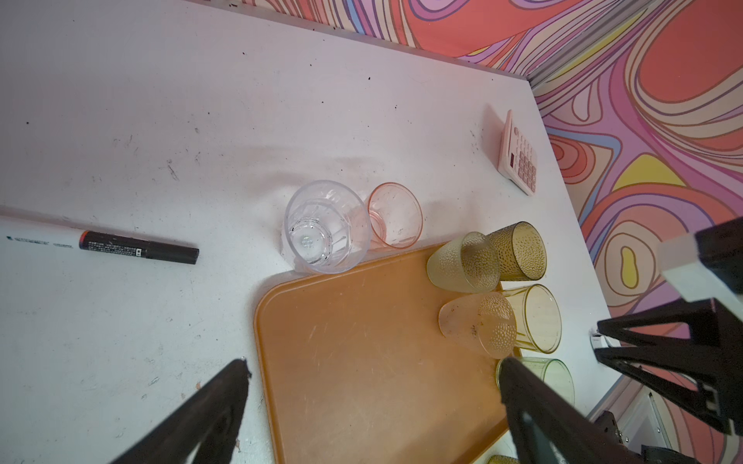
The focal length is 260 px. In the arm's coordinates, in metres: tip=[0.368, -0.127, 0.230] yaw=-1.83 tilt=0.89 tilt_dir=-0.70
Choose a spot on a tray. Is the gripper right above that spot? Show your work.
Tray: pixel (375, 390)
Where the gripper would land: (276, 341)
Gap right in the image ≈ 0.118 m
Gap up in the image ≈ -0.057 m
Image right, in the arm's axes = (cos(yaw), sin(yaw)) = (cos(-1.83), sin(-1.83)) = (-0.256, -0.967)
Image up, in the arm's axes = (-sin(yaw), cos(yaw)) = (0.967, -0.256)
Move = gap right × image right + gap up × image up = 0.118 × (-0.256, -0.967) + (-0.057) × (0.967, -0.256) = (-0.085, -0.100) m
Goal = tip + move = (0.368, -0.127) + (-0.085, -0.100) = (0.283, -0.227) m
Length of the move = √((-0.085)² + (-0.100)²) = 0.131 m
Lined up (within 0.02 m)? 0.131 ≥ 0.02, so no
